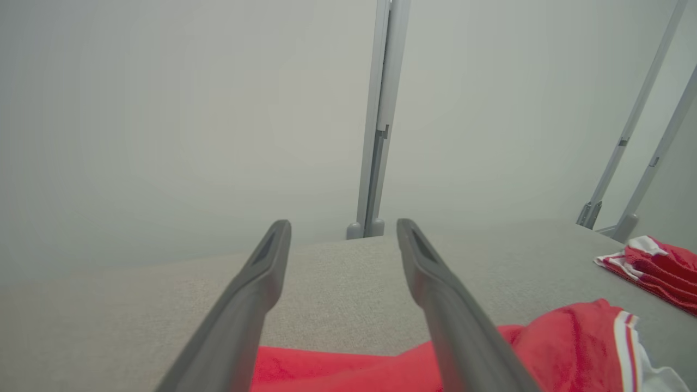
Judging by eye, the surface at 215,234 is 611 mm from the camera.
Of the surface at 214,56 and the surface at 205,222, the one with the larger depth is the surface at 205,222.
Between the surface at 397,304 and the surface at 405,63, the lens is nearest to the surface at 397,304.
In this image, the depth of the surface at 433,88 is roughly 650 mm.
